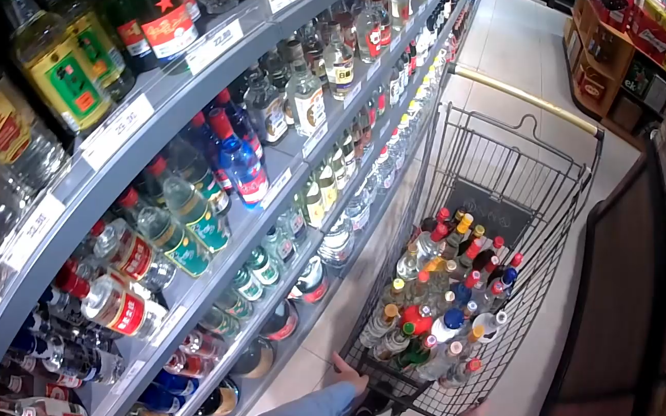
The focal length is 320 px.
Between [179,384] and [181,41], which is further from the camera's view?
[179,384]

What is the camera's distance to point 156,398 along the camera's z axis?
0.649m

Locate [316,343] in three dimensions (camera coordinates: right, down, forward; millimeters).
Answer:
(-54, 585, 1271)

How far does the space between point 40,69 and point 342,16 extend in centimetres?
80.4

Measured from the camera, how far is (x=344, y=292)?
1375 mm

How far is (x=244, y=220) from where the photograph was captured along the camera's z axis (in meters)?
0.635

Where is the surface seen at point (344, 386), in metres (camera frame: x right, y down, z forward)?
(0.033, 0.339, 0.533)

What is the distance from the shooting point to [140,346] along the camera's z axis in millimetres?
507

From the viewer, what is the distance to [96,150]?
272 millimetres

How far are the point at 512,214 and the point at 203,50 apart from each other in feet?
4.182

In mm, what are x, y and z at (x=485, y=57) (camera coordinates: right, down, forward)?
(1256, -1142, 2081)

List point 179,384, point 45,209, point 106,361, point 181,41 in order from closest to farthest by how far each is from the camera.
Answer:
point 45,209 < point 181,41 < point 106,361 < point 179,384

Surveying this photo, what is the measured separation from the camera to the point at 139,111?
0.306 meters

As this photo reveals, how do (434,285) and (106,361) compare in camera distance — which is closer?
(106,361)

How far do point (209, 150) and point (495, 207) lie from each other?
77.7 centimetres

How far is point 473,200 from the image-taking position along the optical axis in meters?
0.860

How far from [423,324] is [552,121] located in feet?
6.077

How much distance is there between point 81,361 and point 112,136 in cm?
41.2

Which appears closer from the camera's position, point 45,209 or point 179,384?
point 45,209

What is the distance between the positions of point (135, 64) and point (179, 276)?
0.423 meters

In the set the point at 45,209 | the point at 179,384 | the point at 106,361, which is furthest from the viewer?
the point at 179,384

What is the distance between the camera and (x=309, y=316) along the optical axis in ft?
3.962

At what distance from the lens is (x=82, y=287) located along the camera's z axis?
1.103 feet
